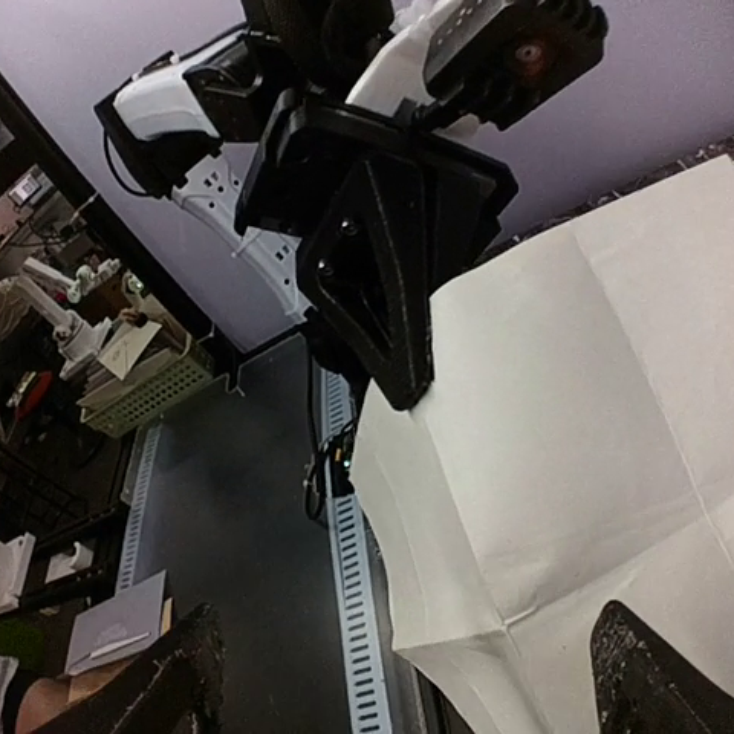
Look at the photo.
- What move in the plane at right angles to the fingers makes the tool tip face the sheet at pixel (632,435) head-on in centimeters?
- 6.1 centimetres to the right and 1.4 centimetres up in the gripper's own frame.
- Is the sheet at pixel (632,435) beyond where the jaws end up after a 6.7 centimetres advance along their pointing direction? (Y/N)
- N
